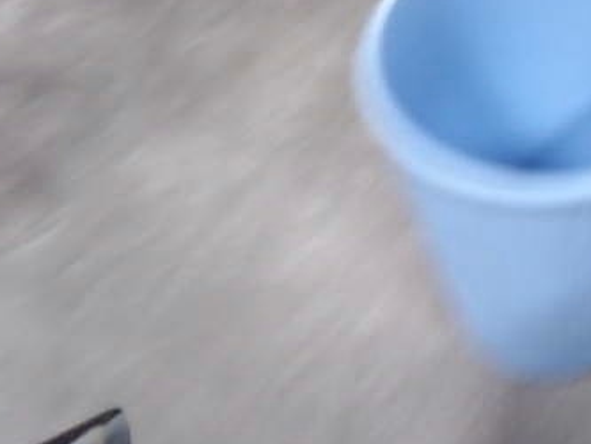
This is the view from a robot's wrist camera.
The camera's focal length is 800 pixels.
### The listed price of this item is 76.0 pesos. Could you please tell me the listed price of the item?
The listed price is 76.0 pesos.

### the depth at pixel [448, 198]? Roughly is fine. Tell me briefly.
Seen from the camera, pixel [448, 198] lies at a depth of 6 inches.

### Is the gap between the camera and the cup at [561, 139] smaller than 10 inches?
Yes

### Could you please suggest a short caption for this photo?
Blue cup on a greyish surface

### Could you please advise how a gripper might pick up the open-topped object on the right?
Grip it gently by the rim or around its sides, keeping it upright.

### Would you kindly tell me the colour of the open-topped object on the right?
Light blue

